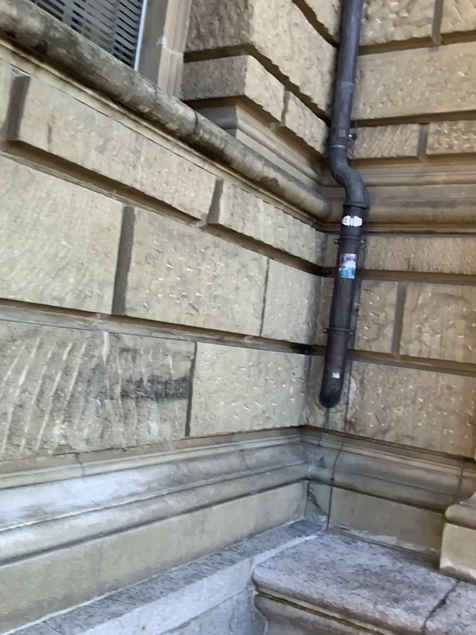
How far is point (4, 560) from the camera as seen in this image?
6.66 ft

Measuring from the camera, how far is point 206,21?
3.51m

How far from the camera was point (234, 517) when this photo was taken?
3.21m

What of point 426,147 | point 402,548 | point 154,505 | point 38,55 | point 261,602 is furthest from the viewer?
point 426,147

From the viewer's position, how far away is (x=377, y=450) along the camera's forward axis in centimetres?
391

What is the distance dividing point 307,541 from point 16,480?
69.9 inches

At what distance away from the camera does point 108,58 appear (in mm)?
2307

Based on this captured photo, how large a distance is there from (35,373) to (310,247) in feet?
7.14

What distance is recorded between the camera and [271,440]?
372 cm

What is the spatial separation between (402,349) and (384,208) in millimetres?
891

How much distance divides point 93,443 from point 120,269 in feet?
2.19

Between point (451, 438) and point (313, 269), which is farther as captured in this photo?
point (313, 269)

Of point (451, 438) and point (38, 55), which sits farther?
point (451, 438)

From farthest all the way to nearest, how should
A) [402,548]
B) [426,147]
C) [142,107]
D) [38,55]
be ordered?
[426,147] > [402,548] > [142,107] > [38,55]

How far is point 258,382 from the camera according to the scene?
11.5 feet

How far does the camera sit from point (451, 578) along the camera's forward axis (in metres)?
3.17

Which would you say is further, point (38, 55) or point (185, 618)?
point (185, 618)

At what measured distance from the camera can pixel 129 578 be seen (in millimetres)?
2546

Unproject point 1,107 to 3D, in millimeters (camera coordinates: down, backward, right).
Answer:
(-644, -1979, -725)

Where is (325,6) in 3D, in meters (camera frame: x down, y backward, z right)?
(-1.95, -3.97, 0.55)

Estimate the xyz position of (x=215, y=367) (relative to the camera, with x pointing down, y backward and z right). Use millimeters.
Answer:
(241, -3151, -107)

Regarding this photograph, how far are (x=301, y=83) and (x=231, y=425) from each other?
6.81 ft

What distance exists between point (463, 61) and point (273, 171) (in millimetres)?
1453
